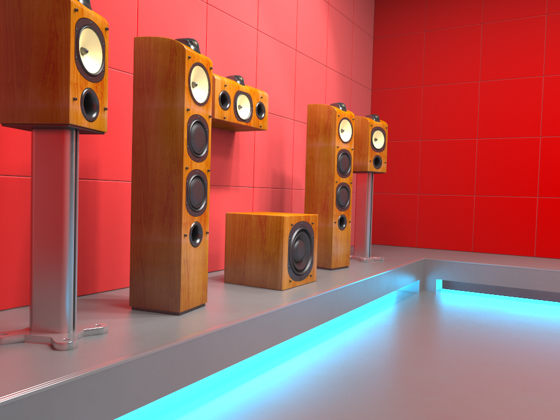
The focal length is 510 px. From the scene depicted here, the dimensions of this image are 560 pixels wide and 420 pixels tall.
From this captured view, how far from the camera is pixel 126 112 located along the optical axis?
2361mm

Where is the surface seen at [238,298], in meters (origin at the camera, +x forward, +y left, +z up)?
(2.24, 0.18, -0.39)

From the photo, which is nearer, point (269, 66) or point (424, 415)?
point (424, 415)

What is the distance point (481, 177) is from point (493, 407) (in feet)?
10.0

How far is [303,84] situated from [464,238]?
2.03m

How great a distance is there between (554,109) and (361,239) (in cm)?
199

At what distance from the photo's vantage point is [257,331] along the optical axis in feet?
6.35

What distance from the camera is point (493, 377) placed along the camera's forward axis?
2.03 metres

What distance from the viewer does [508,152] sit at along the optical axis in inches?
170

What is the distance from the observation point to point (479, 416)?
1.66 metres

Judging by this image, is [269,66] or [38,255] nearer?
[38,255]

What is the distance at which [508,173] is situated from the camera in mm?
4324

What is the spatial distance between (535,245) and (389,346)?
244 cm

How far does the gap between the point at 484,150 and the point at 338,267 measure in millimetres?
2066

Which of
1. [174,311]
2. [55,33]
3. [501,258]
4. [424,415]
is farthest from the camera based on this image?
[501,258]

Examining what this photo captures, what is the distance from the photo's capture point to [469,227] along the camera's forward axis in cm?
450

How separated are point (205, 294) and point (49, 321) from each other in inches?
25.5

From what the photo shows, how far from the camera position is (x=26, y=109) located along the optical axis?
1466 mm

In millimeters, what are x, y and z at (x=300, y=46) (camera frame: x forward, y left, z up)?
(3721, -149, 1191)

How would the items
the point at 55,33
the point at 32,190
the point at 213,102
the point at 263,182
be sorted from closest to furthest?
1. the point at 55,33
2. the point at 32,190
3. the point at 213,102
4. the point at 263,182

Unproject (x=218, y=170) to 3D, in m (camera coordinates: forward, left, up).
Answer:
(2.96, 0.35, 0.23)

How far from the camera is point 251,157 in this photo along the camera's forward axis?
324 centimetres

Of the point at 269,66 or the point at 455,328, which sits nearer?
the point at 455,328
